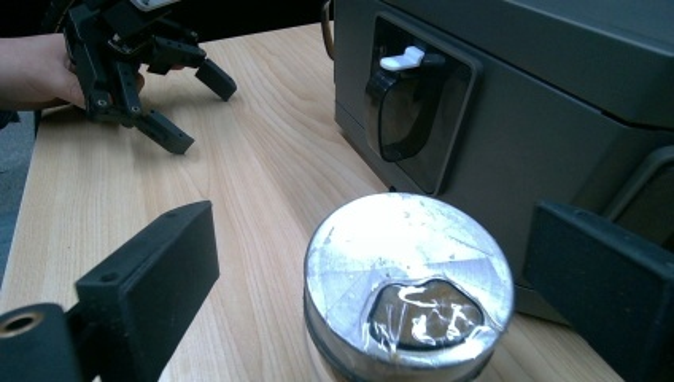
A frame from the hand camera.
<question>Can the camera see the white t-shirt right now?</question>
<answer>no</answer>
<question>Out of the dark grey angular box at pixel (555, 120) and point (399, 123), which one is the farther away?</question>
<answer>point (399, 123)</answer>
